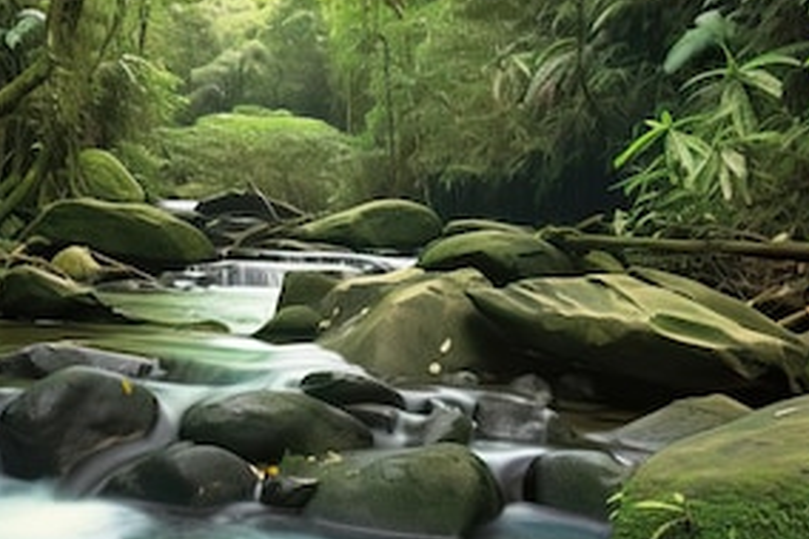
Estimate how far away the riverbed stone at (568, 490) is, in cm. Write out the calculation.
Endpoints: (526, 468), (618, 489)
Actual span: about 32.6 cm
Span in pixels = sqrt((618 - 526)^2 + (489 - 468)^2) = 94 px
Focal length: about 880 px
Depth = focal length * actual span / span in pixels = 880 * 32.6 / 94 = 305.2 cm
